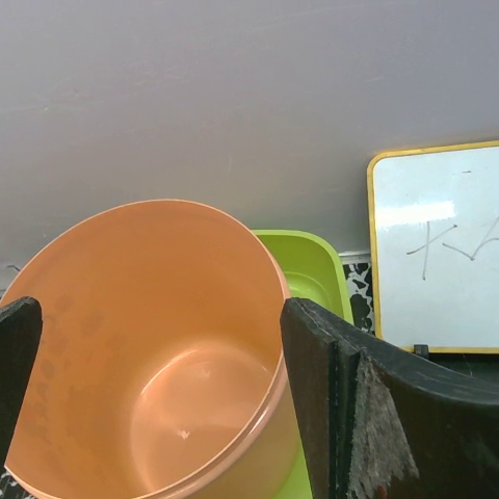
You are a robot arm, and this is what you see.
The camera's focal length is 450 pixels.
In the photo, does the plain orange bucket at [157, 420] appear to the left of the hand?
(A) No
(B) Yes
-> B
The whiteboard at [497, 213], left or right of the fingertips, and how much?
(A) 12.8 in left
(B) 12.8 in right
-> B
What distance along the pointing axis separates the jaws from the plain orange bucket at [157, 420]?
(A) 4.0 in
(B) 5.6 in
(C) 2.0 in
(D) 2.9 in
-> A
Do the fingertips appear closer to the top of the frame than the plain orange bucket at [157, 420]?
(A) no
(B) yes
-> B
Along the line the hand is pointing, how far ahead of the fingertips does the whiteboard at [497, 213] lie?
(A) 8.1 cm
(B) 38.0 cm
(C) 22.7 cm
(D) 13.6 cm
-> C
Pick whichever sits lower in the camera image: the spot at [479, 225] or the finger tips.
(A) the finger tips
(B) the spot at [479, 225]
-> A
